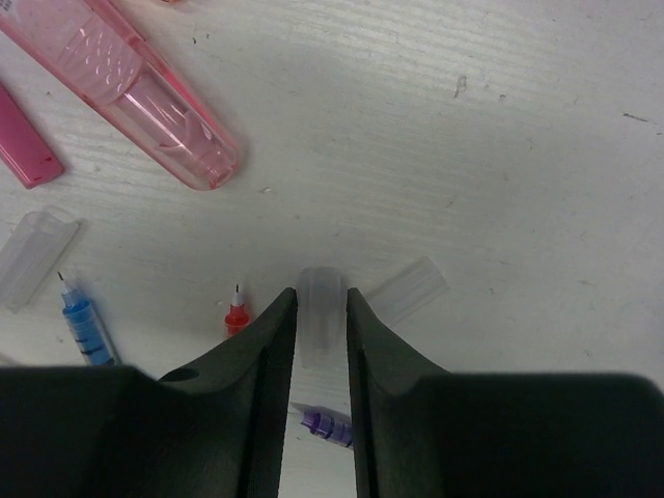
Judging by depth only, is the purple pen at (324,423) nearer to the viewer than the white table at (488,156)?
No.
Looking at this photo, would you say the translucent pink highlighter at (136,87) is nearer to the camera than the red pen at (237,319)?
Yes.
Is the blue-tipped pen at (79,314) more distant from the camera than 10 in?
No.
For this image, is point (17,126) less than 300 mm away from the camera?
Yes.
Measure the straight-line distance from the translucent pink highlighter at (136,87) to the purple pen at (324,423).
approx 14.5 cm
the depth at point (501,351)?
Close to 17.0 cm.
